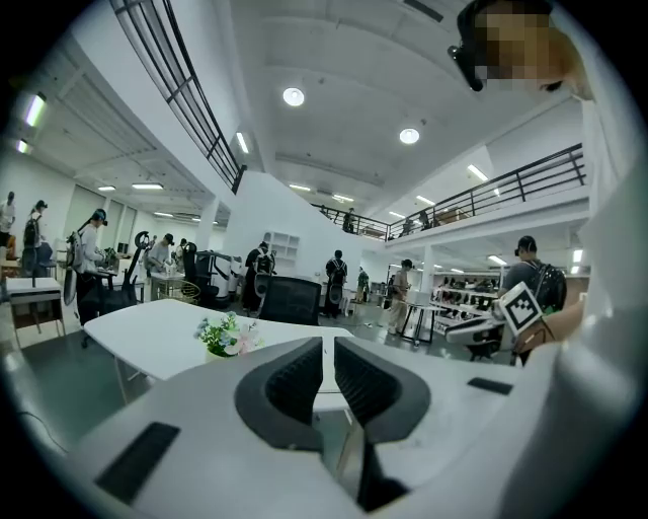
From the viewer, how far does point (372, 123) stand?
3.80 meters

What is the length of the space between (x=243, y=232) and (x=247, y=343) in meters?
4.15

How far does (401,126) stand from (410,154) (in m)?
1.25

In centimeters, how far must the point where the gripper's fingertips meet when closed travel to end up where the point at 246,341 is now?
33.6

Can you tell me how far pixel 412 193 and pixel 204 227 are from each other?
7.84 meters

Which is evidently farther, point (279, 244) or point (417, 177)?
point (417, 177)

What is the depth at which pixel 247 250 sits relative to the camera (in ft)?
12.41

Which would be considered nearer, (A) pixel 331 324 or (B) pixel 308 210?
(A) pixel 331 324

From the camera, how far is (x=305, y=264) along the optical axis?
13.305 feet

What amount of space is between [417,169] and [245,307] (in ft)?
23.43

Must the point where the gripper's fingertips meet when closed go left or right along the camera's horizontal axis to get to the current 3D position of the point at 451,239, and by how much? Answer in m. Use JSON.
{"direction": "right", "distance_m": 3.217}

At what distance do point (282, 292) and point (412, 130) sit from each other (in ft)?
15.58

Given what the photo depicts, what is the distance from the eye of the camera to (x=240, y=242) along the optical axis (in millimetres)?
3777

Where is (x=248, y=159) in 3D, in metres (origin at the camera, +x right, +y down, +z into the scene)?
(-3.538, -4.612, 5.817)

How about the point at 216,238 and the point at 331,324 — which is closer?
the point at 331,324

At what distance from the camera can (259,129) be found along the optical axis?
392.6 cm

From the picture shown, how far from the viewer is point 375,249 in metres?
5.98

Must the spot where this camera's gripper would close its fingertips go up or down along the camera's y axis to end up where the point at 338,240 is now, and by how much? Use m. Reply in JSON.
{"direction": "up", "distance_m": 0.613}

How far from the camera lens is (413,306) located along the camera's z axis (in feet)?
8.60

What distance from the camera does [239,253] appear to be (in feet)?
12.29

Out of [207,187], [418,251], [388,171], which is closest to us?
[207,187]

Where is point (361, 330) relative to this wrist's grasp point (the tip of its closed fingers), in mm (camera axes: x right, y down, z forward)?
(756, 1445, 2887)

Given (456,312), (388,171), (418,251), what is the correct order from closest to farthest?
(456,312)
(418,251)
(388,171)

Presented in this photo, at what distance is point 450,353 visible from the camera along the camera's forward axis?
6.812 feet

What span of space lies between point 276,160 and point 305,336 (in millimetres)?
8145

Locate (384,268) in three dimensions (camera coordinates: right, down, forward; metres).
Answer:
(2.674, 0.372, 6.695)

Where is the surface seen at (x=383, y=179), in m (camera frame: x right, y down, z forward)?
(2.709, -3.777, 6.451)
